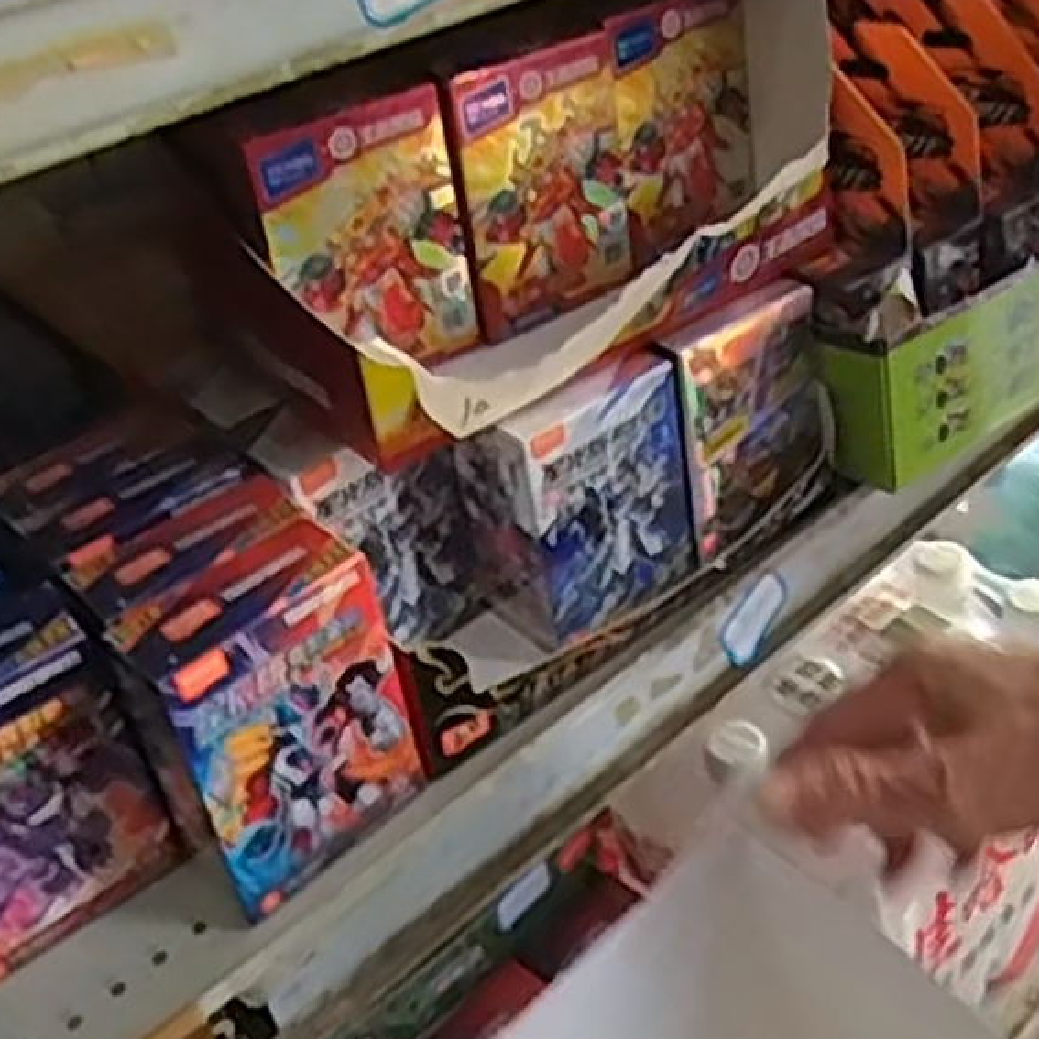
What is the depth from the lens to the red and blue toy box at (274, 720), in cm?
43.0
